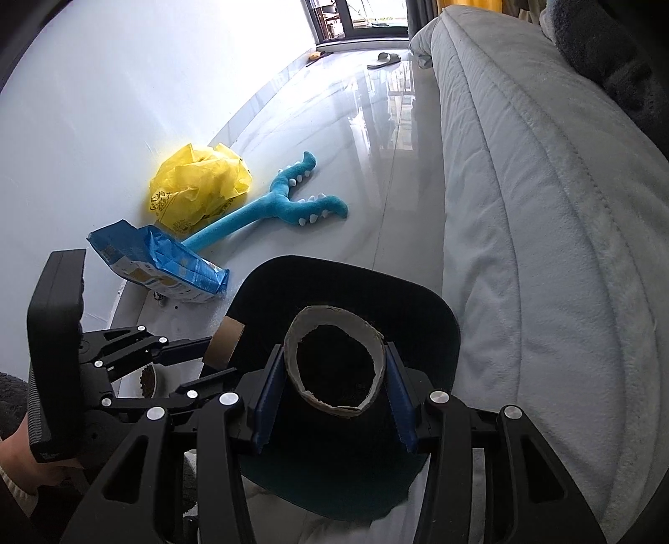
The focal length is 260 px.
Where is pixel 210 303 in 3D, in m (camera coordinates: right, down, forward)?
(-0.317, 0.054, 0.605)

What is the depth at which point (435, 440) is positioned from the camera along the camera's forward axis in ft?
0.20

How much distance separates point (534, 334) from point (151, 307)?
2.881 ft

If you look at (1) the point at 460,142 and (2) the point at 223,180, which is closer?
(1) the point at 460,142

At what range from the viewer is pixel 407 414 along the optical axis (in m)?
0.07

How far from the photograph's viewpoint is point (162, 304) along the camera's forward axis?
0.65 metres

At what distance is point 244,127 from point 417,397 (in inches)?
50.11

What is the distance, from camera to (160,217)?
62.8 cm

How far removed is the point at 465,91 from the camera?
0.722ft

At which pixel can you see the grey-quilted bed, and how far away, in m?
(544, 209), 0.090 m

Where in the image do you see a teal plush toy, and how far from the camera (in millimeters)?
(284, 205), 627 millimeters

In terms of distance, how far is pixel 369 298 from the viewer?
0.23 m

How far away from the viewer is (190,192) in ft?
2.07

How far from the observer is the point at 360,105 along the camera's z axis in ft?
2.83

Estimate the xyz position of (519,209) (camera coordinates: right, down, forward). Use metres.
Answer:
(0.104, -0.041, 0.112)

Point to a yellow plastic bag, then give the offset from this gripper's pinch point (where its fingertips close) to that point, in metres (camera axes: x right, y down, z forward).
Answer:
[201,188], offset (-0.386, -0.307, 0.512)

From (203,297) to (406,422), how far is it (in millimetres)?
606

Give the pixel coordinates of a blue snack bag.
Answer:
(159, 260)

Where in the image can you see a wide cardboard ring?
[335, 331]

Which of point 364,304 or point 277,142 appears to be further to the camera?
point 277,142

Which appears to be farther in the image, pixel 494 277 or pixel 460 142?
pixel 460 142

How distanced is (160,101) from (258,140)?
44.8 centimetres
